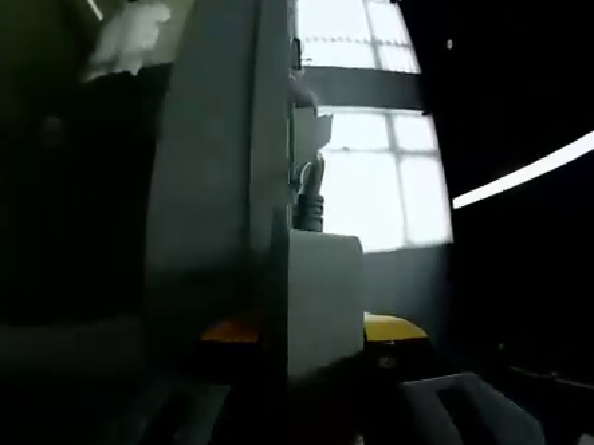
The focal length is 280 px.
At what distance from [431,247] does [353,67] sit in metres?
2.358

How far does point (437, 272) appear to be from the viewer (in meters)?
2.816

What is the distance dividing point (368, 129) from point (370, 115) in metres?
0.189

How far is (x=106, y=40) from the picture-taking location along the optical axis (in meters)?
0.175

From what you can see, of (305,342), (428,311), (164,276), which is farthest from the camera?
(428,311)

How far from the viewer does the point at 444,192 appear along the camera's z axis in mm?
2922

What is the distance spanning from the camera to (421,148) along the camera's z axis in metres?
2.990

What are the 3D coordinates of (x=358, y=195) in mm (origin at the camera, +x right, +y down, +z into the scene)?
(647, -282, 2898)

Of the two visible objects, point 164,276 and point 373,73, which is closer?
point 164,276

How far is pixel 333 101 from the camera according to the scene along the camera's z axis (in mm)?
2987

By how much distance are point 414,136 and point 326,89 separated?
1196 mm

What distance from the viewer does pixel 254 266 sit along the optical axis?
131 millimetres

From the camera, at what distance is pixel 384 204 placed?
9.492 feet

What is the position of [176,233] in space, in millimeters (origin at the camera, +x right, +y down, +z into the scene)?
(-60, 7, 131)

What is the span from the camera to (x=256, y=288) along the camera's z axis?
5.12 inches

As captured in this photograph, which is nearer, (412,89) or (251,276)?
(251,276)

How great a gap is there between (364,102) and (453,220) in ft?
5.711

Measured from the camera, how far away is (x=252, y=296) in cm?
13.0

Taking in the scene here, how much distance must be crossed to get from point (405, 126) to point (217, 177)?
11.049 ft

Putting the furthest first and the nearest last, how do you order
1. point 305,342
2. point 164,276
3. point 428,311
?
point 428,311 > point 164,276 > point 305,342

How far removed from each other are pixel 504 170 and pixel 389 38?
2.547m

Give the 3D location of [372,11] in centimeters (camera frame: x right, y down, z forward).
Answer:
(115.3, -321.1, 332.4)

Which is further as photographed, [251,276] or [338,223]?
[338,223]
